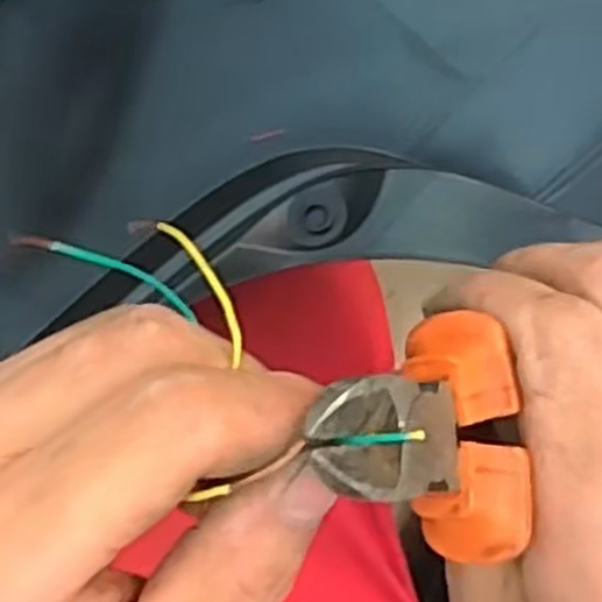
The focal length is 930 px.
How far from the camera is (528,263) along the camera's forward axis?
0.233 metres

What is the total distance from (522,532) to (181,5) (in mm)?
322

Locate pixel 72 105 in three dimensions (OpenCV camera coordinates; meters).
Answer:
(-0.114, -0.098, 0.452)

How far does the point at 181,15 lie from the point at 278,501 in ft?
1.039

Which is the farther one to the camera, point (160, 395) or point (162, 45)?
point (162, 45)

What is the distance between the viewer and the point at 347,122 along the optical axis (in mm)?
455

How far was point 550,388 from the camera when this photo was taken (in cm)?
20.6

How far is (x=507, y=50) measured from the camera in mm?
435

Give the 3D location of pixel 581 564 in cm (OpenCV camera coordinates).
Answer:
(6.0, 5.6, 20.9)

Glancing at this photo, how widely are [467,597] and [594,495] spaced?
50 millimetres

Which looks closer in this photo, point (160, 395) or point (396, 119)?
point (160, 395)

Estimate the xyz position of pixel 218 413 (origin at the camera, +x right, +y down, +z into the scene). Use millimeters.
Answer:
(-15, 20, 174)

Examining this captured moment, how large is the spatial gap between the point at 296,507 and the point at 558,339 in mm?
67

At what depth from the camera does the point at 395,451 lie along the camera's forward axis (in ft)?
0.628

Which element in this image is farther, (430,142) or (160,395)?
(430,142)

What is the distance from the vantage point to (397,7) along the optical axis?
43.7 centimetres

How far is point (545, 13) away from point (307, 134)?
127 millimetres

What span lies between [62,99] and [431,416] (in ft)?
1.040

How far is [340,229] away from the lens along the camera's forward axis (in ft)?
1.327

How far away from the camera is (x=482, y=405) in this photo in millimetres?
208

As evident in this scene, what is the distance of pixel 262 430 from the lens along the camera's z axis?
179 millimetres
